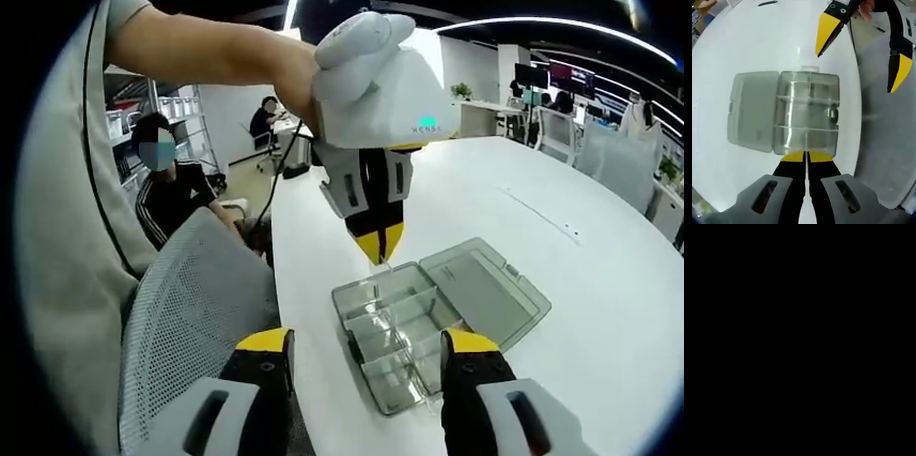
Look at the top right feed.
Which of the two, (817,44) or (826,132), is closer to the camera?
(817,44)

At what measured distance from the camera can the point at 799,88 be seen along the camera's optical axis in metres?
0.225

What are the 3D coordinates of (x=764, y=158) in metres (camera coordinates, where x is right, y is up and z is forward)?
(-0.097, -0.114, 0.213)

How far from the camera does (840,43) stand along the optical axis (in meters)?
0.240

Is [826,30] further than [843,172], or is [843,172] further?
[843,172]

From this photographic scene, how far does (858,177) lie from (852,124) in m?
0.158

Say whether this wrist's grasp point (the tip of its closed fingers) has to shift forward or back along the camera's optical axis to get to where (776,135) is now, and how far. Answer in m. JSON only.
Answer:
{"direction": "forward", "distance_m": 0.060}

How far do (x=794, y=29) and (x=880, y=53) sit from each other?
27.7 centimetres

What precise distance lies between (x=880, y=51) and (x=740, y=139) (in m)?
0.414

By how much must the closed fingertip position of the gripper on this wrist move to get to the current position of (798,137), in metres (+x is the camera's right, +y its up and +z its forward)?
(-0.010, -0.010, 0.091)

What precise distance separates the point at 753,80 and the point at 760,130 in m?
0.116

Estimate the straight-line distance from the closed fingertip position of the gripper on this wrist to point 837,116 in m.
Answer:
0.095

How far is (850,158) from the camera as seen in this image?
0.700 feet

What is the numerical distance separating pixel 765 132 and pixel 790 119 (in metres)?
0.062

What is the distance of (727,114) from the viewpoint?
0.221 m

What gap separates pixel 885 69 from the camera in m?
0.175

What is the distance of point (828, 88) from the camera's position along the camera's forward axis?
0.226 meters

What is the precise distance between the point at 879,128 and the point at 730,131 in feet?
1.205

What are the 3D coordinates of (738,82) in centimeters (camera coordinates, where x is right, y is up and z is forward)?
(-15.8, 6.9, 19.6)

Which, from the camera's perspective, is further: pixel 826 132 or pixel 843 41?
pixel 843 41

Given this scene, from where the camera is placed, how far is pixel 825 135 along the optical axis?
217 mm

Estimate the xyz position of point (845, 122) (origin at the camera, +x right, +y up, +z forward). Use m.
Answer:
(0.098, -0.025, 0.221)

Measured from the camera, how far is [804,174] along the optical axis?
67 mm

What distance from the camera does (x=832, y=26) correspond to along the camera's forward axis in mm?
66

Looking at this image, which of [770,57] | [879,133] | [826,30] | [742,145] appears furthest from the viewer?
[770,57]

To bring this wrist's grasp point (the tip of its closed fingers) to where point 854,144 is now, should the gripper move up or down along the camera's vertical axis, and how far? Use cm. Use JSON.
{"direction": "down", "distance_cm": 3.5}

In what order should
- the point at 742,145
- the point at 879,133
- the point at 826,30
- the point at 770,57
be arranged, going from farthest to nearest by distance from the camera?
the point at 770,57 > the point at 879,133 > the point at 742,145 > the point at 826,30
